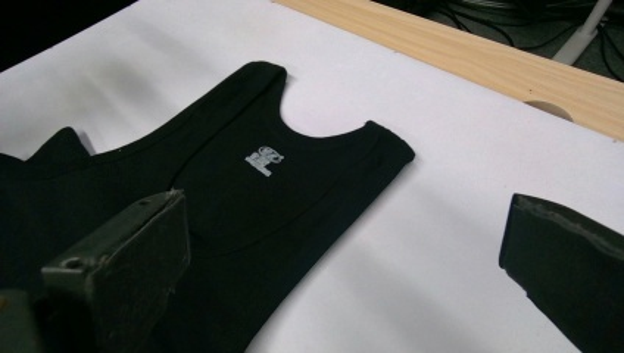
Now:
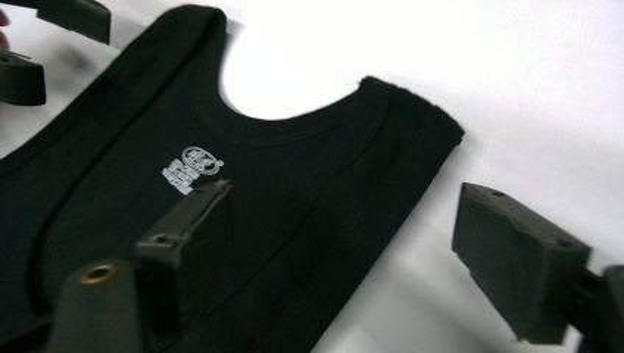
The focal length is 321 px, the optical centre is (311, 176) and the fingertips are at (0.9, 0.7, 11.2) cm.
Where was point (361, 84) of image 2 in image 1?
[365, 124]
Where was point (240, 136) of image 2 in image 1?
[294, 143]
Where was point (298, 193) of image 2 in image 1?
[326, 176]
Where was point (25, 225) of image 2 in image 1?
[160, 179]
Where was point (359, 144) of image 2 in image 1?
[362, 155]
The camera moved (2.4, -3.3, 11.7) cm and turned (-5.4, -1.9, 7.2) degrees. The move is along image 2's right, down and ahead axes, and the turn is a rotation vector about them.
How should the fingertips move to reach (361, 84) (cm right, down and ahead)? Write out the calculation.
Match in image 1: (365, 124)
Lens distortion: small
With the camera's turn undone = (365, 124) rotated by (5.4, 1.9, -7.2) degrees = (368, 85)
Parallax in x = 368 - 361 = 7 px, too small to triangulate
Depth: about 15.3 cm
Right of the camera = (x - centre x) * depth / focal length = (361 - 311) * 15.3 / 321 = 2.4 cm
Down from the camera = (y - centre y) * depth / focal length = (84 - 176) * 15.3 / 321 = -4.4 cm
Offset = (right, down, depth) - fingertips = (2.4, -4.4, 15.3) - (0.9, 0.7, 11.2) = (1.5, -5.1, 4.1) cm
Would closing now pinch that exact spot? no
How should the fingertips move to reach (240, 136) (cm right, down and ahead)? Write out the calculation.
Match in image 1: (294, 143)
Lens distortion: small
With the camera's turn undone = (294, 143) rotated by (5.4, 1.9, -7.2) degrees = (299, 114)
Parallax in x = 299 - 240 = 59 px
Pixels from centre = 299 - 311 = -12 px
Depth = (focal length * move right - pixels from centre * move ahead) / parallax = (321 * 2.4 - (-12) * 11.7) / 59 = (770.4 - (-140.4)) / 59 = 910.8 / 59 = 15.4 cm
Right of the camera = (x - centre x) * depth / focal length = (240 - 311) * 15.4 / 321 = -3.4 cm
Down from the camera = (y - centre y) * depth / focal length = (136 - 176) * 15.4 / 321 = -1.9 cm
Offset = (right, down, depth) - fingertips = (-3.4, -1.9, 15.4) - (0.9, 0.7, 11.2) = (-4.3, -2.6, 4.2) cm
Would closing now pinch that exact spot? no
